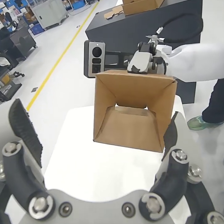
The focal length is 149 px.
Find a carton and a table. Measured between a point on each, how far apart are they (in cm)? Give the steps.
Carton: at (132, 114), depth ≈ 17.8 cm
Table: at (67, 139), depth ≈ 73.7 cm
Difference across the image ≈ 25.2 cm
Depth difference = 73.7 - 17.8 = 55.9 cm
Distance = √(difference across the image² + depth difference²) = √(25.2² + 55.9²) = 61.3 cm
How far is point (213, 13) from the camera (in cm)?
221.9
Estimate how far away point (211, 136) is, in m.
1.128
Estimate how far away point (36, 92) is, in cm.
254.8
